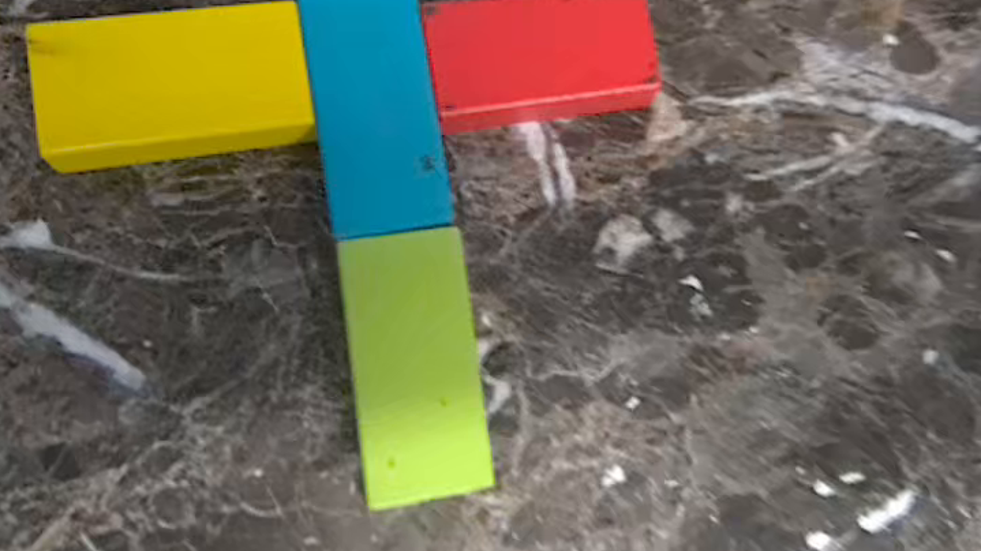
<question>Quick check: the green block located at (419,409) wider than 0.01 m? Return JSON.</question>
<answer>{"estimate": true}</answer>
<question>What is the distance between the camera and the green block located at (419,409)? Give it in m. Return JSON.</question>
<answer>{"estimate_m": 0.218}</answer>
